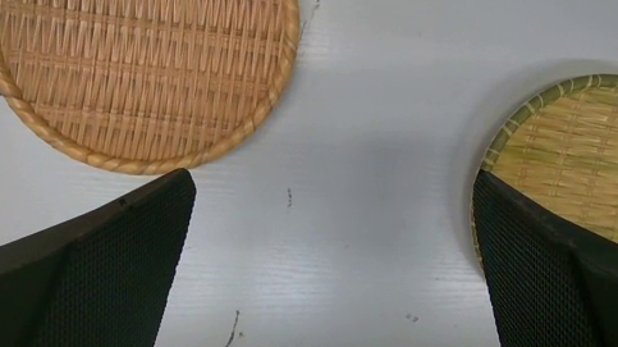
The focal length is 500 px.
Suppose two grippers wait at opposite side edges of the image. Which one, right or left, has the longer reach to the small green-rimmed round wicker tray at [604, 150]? left
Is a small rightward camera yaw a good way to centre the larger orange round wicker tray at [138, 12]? no
